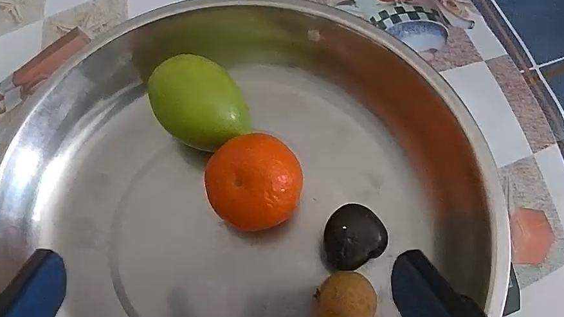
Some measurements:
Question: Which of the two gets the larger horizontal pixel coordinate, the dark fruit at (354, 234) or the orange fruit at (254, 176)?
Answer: the dark fruit

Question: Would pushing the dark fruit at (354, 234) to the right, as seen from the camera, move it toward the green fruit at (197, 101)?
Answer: no

